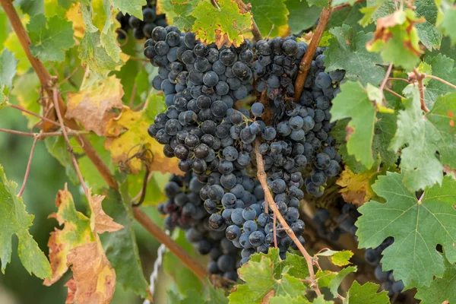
**Which of the two, the yellow grape leaf at column 67, row 234 or the grape cluster at column 238, row 131, is further from the camera?
a: the yellow grape leaf
b: the grape cluster**
a

**How far is the bunch of black grapes at column 198, row 225 from me, looking through this camera?
a: 1672 millimetres
b: 839 millimetres
c: 3333 millimetres
d: 6646 millimetres**
b

**closest to cam between the thin twig at column 280, row 219 and the green grape leaf at column 124, row 243?
a: the thin twig
b: the green grape leaf**
a

**Looking at this photo, is the spot at column 454, row 118 or the spot at column 163, row 4 farther from where the picture was taken?
a: the spot at column 454, row 118
b: the spot at column 163, row 4**
b

**How much distance lies between the bunch of black grapes at column 198, row 225 and the thin twig at column 280, row 219, point to point?
a: 71 millimetres
b: 126 millimetres
c: 40 millimetres
d: 224 millimetres**
d

